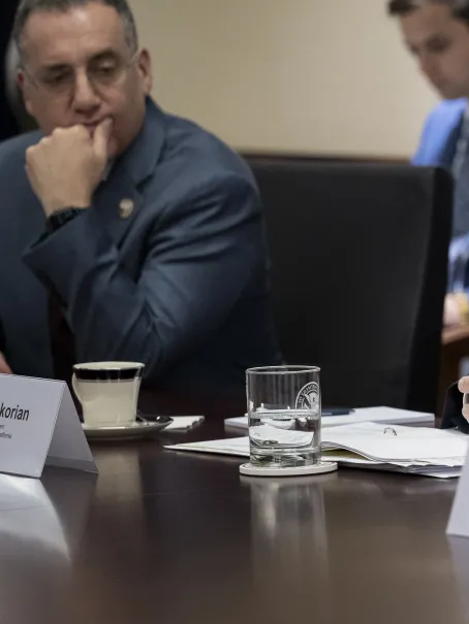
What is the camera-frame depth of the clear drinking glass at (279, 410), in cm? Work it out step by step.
Edge pixels: (283, 366), (283, 467)
Physical size across the view: about 10.3 cm
Size in the image = 467 - 366 = 101 px
Focal length: about 4230 px
Distance from the camera = focal length * physical size / size in the image = 4230 * 10.3 / 101 = 431.4 cm
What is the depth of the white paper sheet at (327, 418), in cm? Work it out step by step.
Edge pixels: (224, 422), (434, 414)
Physical size across the view: about 22.8 cm
Size in the image = sqrt((434 - 224)^2 + (422 - 414)^2) = 210 px
Distance from the camera = focal length * physical size / size in the image = 4230 * 22.8 / 210 = 459.3 cm
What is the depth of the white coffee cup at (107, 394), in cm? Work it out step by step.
Edge pixels: (71, 383), (140, 383)
Physical size across the view: about 7.4 cm
Size in the image = 140 - 71 = 69 px
Distance from the camera = focal length * physical size / size in the image = 4230 * 7.4 / 69 = 453.7 cm
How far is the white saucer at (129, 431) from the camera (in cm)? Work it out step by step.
Edge pixels: (85, 434), (173, 420)
Physical size across the view: about 9.6 cm
Size in the image = sqrt((173 - 85)^2 + (434 - 420)^2) = 89 px
Distance from the camera = focal length * physical size / size in the image = 4230 * 9.6 / 89 = 456.3 cm
